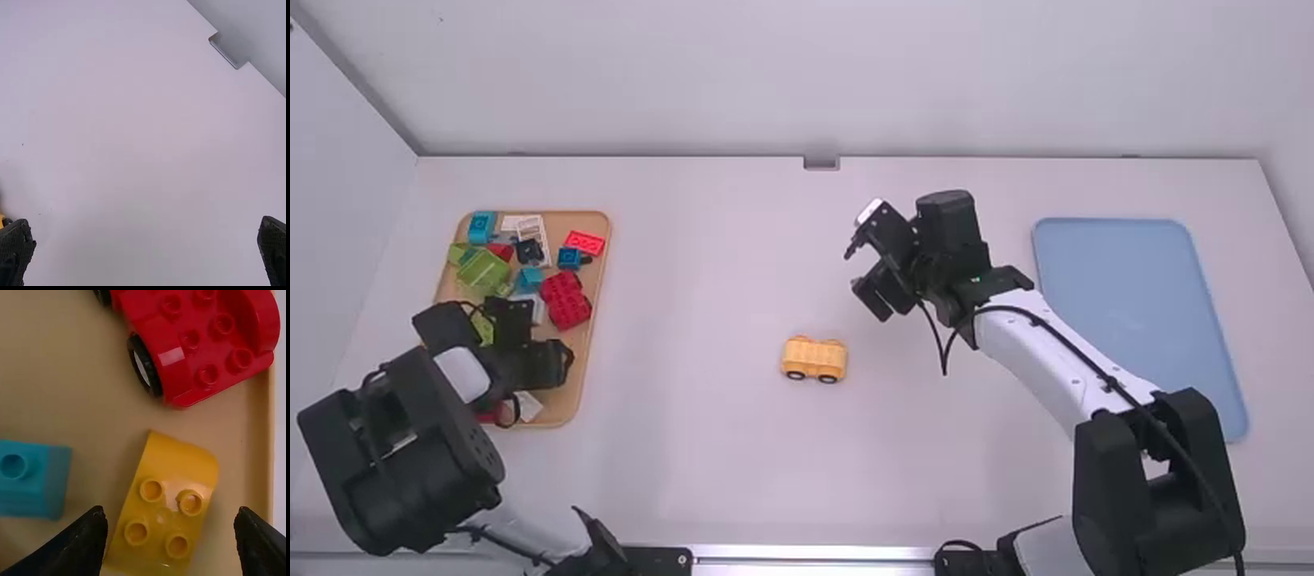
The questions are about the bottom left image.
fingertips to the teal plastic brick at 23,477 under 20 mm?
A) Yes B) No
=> B
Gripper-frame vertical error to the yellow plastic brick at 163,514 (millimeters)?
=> 4 mm up
